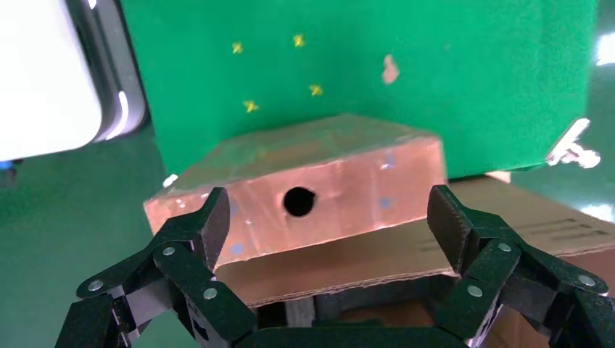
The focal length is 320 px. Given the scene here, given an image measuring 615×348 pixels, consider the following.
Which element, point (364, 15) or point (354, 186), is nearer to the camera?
point (354, 186)

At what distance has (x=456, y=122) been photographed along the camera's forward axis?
0.406m

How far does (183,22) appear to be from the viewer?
0.366 metres

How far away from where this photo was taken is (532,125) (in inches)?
16.12

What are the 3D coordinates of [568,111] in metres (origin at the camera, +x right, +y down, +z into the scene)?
(0.334, -0.086, 0.405)

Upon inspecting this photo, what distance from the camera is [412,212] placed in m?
0.190

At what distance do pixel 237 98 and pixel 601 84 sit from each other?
46.0 cm

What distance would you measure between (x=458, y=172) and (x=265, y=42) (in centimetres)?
30.1

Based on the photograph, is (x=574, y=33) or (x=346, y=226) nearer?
(x=346, y=226)

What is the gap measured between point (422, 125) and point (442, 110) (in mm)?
30

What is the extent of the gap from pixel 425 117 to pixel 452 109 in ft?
0.115

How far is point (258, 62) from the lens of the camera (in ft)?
1.248

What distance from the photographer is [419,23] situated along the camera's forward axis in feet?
1.222

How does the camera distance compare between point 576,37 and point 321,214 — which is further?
point 576,37

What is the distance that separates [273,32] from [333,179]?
0.262 m

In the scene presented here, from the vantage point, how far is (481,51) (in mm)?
383

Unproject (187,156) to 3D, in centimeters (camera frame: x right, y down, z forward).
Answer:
(-15.9, -2.7, 41.0)

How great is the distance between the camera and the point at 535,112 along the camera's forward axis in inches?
15.93

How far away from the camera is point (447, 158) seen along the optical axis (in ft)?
1.375

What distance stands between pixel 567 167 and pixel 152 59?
556 mm

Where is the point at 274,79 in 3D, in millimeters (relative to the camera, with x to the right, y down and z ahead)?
(-43, -120, 386)
